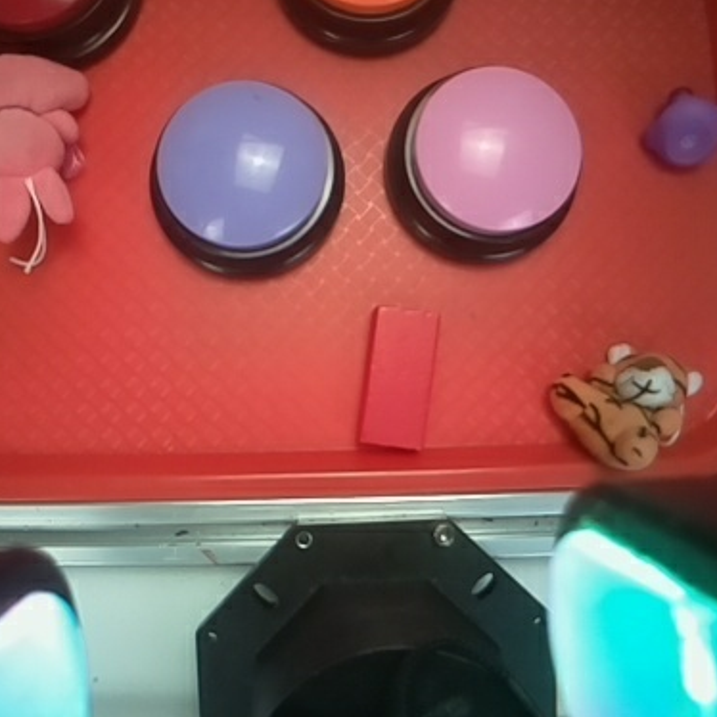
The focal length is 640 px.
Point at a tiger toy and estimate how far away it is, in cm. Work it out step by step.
Position in the image: (625, 405)
Opposite edges: (582, 442), (670, 361)
Size in pixels = √((670 − 582)² + (442 − 361)²) = 120 px
Physical size ≈ 5.2 cm
Depth = focal length × physical size / size in pixels = 640 × 5.2 / 120 = 27.7 cm
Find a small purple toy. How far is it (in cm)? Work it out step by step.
Position in the image: (687, 127)
Opposite edges: (668, 168), (704, 97)
Size in pixels = √((704 − 668)² + (168 − 97)²) = 80 px
Physical size ≈ 3.3 cm
Depth = focal length × physical size / size in pixels = 640 × 3.3 / 80 = 26.4 cm
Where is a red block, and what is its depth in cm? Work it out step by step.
Position in the image: (401, 376)
Opposite edges: (389, 447), (407, 310)
Size in pixels = √((407 − 389)² + (447 − 310)²) = 138 px
Physical size ≈ 6.1 cm
Depth = focal length × physical size / size in pixels = 640 × 6.1 / 138 = 28.3 cm
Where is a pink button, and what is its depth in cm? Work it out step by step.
Position in the image: (493, 152)
Opposite edges: (409, 150), (581, 150)
Size in pixels = 581 − 409 = 172 px
Physical size ≈ 7.4 cm
Depth = focal length × physical size / size in pixels = 640 × 7.4 / 172 = 27.5 cm
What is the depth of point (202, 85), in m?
0.294
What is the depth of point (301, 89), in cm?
29.5
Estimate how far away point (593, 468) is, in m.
0.279
